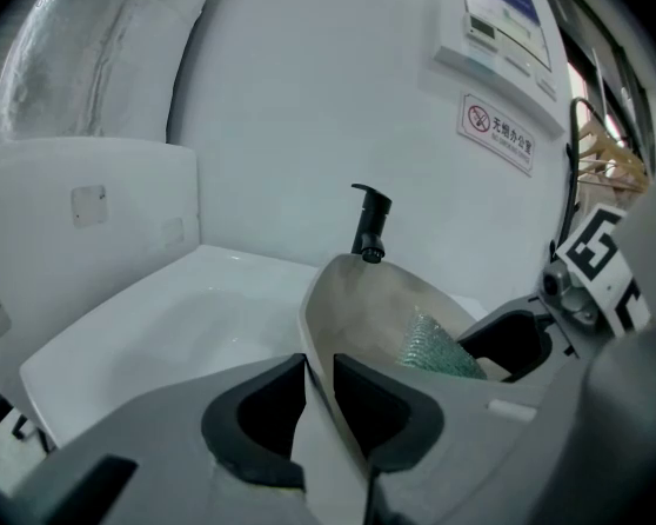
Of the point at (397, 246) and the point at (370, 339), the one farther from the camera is the point at (397, 246).
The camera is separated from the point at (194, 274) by 288 millimeters.
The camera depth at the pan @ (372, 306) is 246 millimeters.
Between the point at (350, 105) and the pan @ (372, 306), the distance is 383 millimeters.
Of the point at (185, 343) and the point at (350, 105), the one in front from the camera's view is the point at (185, 343).
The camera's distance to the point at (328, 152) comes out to 328 millimeters.
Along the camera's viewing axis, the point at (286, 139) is 321 millimeters out.
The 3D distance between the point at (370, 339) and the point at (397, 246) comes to 233 millimeters.
